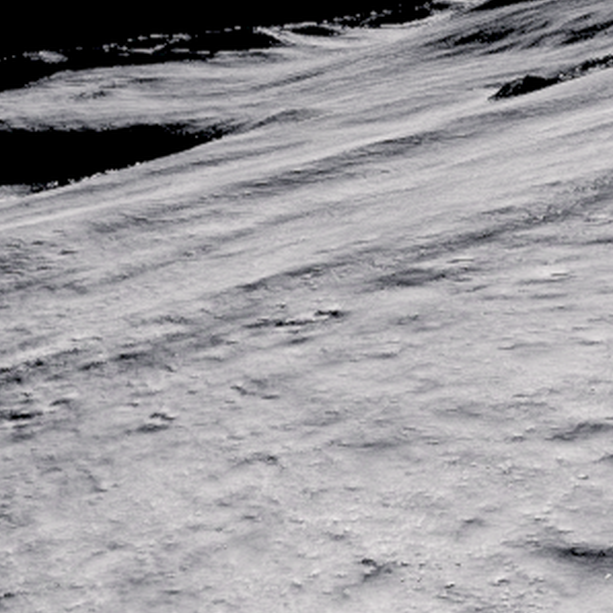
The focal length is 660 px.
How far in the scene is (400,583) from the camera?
8.15 m

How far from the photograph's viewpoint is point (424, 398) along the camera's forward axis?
12.4m

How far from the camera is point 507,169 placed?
32863 mm

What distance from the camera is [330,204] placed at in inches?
1542

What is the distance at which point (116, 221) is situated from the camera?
49.1 metres

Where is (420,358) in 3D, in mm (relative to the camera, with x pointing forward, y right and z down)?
(14067, 2422, 1066)

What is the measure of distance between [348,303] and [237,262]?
11.6 meters

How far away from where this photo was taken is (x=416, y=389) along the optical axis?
504 inches

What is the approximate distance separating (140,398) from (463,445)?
899 centimetres

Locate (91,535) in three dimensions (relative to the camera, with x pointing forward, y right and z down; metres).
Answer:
(11.23, -3.56, 3.75)

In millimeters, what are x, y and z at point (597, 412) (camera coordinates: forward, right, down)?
(10389, 4542, 1617)

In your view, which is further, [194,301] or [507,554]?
[194,301]

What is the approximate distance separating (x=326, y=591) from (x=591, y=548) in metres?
3.19

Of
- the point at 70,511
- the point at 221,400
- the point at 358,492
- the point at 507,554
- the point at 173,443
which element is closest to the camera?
the point at 507,554

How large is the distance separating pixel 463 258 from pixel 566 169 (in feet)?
37.9

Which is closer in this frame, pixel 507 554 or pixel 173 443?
pixel 507 554

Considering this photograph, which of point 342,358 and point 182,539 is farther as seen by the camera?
point 342,358

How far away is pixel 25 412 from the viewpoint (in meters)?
18.3

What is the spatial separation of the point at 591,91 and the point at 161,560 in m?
58.2

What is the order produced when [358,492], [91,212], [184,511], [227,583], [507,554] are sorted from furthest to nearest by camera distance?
[91,212] > [184,511] > [358,492] > [227,583] > [507,554]

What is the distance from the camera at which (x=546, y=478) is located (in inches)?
364

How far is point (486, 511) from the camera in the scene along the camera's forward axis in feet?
29.4

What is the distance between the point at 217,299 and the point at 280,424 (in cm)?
1156
